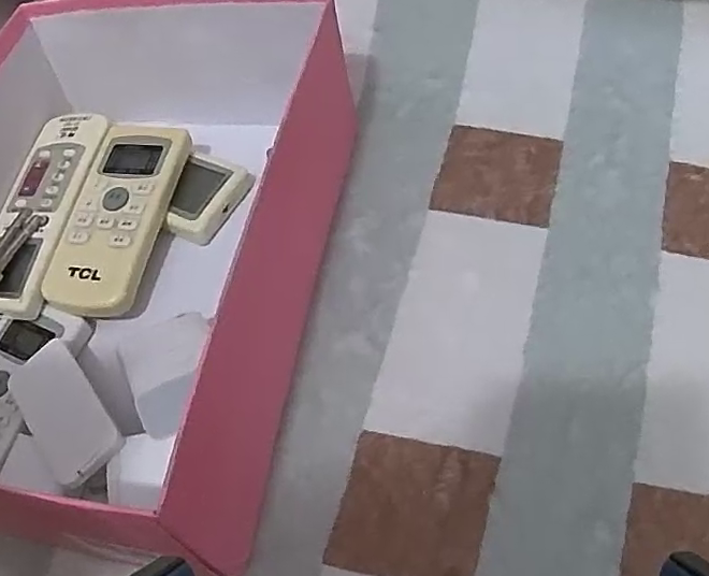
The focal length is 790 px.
**The spot at (670, 520) or the spot at (644, 320): which one is nearer the camera? Answer in JSON.**
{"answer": "spot at (670, 520)"}

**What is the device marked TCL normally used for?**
It is used to control an appliance, such as an air conditioner, from a distance.

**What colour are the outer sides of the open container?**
Pink

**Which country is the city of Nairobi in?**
Kenya

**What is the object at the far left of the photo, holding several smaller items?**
It is an open box.

**Find the depth of the point near (577, 306). Answer in cm. Answer in JSON.**
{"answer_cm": 42.1}

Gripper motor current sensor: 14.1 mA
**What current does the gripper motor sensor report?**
The gripper motor sensor reports 14.1 mA.

